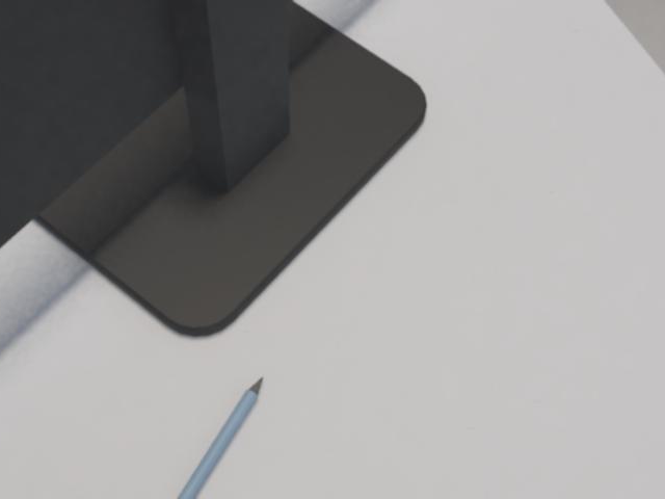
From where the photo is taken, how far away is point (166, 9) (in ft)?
1.70

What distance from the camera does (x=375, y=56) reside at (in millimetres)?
685

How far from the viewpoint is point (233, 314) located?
59.8cm

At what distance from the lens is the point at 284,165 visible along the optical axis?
64.4cm

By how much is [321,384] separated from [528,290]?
0.429 feet

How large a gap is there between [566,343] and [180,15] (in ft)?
0.90

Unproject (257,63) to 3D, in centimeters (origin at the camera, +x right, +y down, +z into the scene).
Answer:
(-3.9, -9.7, 56.7)

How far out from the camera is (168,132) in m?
0.65

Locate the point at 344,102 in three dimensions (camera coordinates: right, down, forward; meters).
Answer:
(0.007, -0.090, 0.668)

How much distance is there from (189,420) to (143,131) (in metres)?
0.18

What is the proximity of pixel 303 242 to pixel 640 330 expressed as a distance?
0.641 feet

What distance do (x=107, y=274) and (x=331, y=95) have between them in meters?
0.18

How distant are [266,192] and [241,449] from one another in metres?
0.15

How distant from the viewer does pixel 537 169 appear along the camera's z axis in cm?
65.9

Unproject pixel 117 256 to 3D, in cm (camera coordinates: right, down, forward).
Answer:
(-12.0, 0.4, 61.2)

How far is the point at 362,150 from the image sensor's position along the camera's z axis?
0.65 metres

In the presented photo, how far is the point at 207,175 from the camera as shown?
63.6 centimetres

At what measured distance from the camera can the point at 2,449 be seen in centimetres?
56.7
